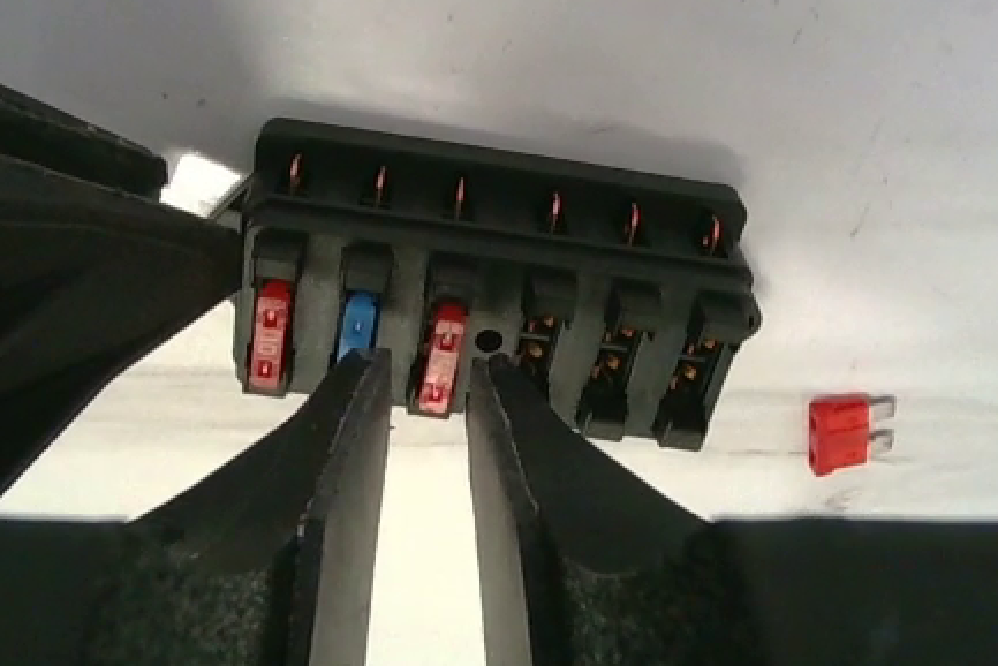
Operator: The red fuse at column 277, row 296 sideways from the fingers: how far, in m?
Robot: Left by 0.020 meters
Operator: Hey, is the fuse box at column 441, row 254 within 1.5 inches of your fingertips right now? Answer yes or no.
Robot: Yes
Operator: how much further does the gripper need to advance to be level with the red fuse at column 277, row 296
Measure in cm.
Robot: 0.5 centimeters
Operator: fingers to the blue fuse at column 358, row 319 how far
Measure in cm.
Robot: 1.3 centimeters
